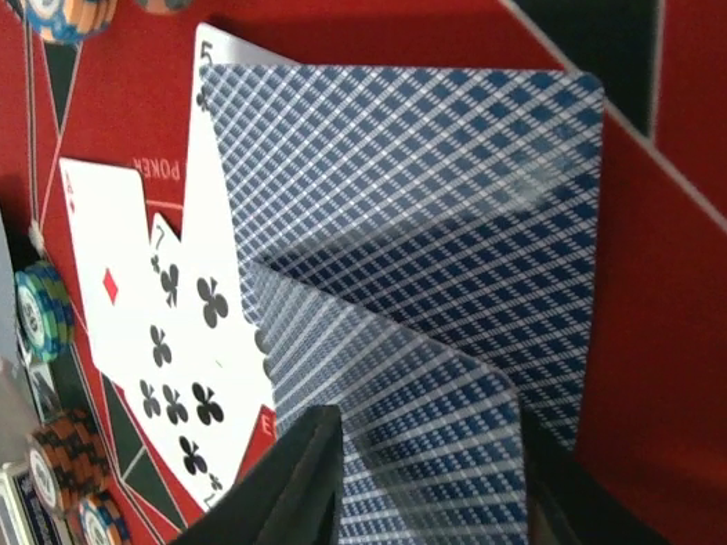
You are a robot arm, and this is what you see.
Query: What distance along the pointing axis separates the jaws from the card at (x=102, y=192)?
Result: Around 9.8 cm forward.
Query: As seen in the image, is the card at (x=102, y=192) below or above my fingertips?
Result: The card at (x=102, y=192) appears above the fingertips in the image.
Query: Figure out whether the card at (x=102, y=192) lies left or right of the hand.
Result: Looks like left.
